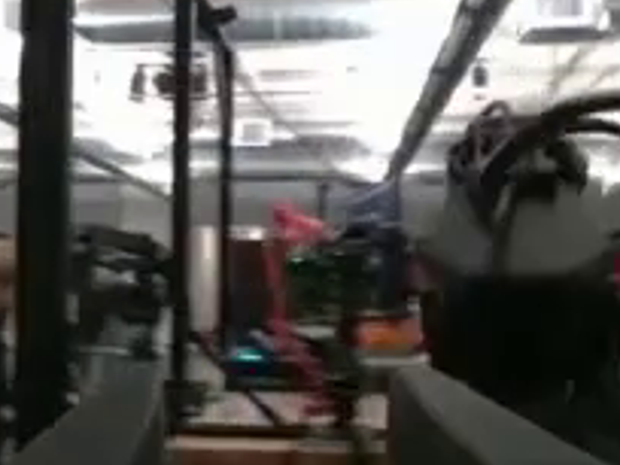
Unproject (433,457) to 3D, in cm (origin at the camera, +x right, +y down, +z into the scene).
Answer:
(1.1, 2.1, 9.3)

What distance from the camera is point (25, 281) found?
2.415ft

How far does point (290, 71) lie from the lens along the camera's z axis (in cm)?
520.7

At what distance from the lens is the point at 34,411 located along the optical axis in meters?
0.733

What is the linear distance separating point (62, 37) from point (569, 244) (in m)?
0.499

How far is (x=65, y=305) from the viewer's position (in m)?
0.747

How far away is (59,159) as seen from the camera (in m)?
0.742

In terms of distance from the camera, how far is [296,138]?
5.220 meters

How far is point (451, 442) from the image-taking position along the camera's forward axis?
0.088 metres

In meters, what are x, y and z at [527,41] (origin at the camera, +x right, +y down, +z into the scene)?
(1.143, -1.026, 5.465)

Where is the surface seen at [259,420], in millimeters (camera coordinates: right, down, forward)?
(-118, 422, 2209)

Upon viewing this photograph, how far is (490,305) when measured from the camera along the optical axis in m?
0.364

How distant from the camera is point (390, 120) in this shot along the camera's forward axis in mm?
5218
